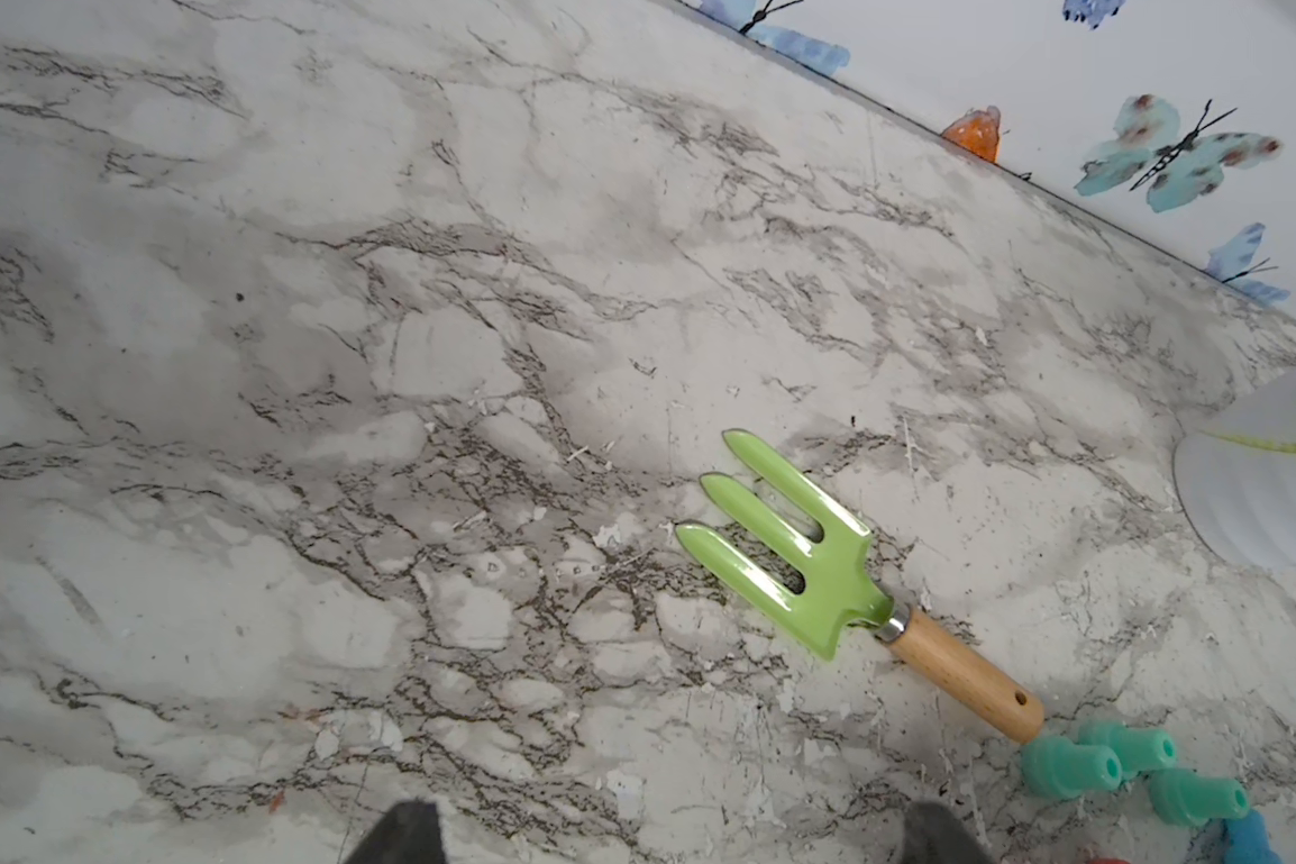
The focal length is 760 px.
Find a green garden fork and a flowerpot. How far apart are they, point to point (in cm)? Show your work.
Green garden fork: pixel (834, 598), depth ≈ 34.6 cm
Flowerpot: pixel (1276, 509), depth ≈ 46.4 cm
Gap in the image plane ≈ 29.9 cm
Depth gap = 46.4 − 34.6 = 11.8 cm
Distance = √(gap in the image plane² + depth gap²) = √(29.9² + 11.8²) = 32.1 cm
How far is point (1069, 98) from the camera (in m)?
0.547
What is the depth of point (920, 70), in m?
0.527
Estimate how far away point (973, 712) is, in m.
0.369
